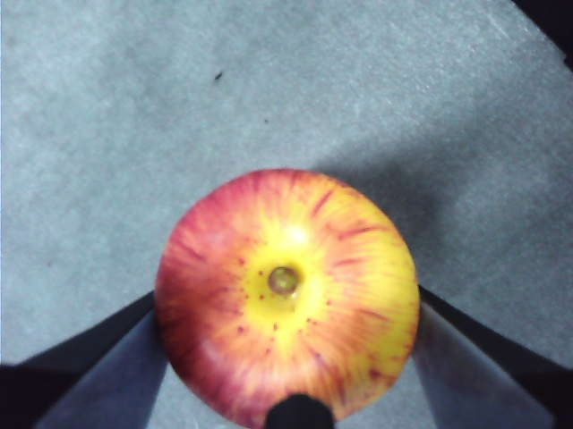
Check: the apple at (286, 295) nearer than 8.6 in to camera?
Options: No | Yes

Yes

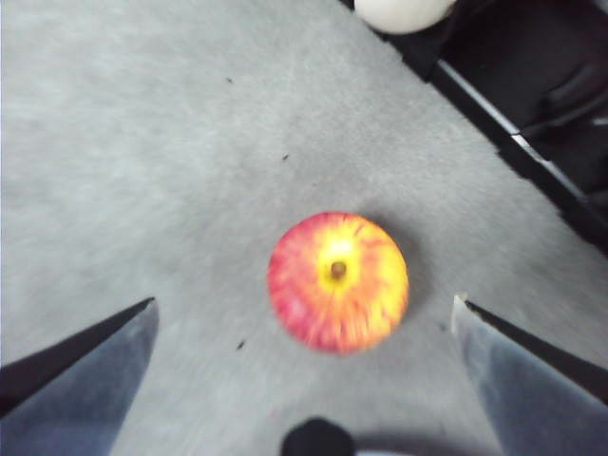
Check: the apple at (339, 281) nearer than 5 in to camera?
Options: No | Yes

No

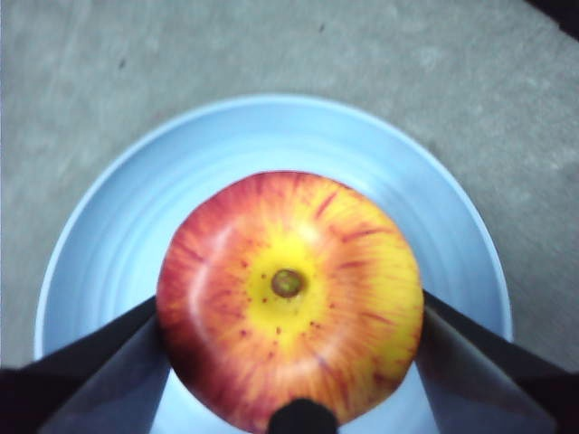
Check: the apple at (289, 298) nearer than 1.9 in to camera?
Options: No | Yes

No

